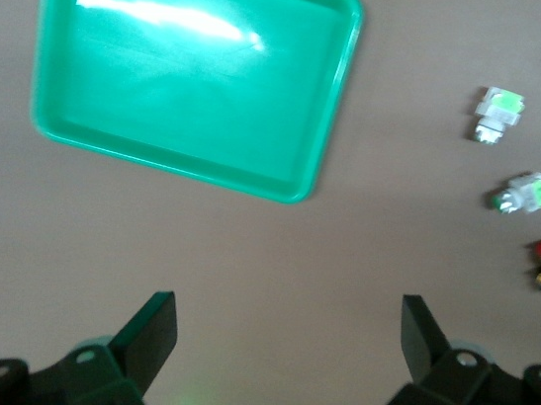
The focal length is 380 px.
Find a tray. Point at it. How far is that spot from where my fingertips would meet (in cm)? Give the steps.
Where the fingertips would meet: pixel (289, 316), depth ≈ 16.4 cm
Tray: pixel (193, 59), depth ≈ 44.8 cm
Forward = object depth - fingertip depth = 44.8 - 16.4 = 28.4 cm
Right of the fingertips ≈ -13.1 cm
Down from the fingertips ≈ -19.4 cm
Total distance = √(forward² + right² + down²) = √(28.4² + (-13.1)² + (-19.4)²) = 36.8 cm
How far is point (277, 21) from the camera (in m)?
0.437
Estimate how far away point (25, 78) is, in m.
0.452
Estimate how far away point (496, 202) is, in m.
0.473
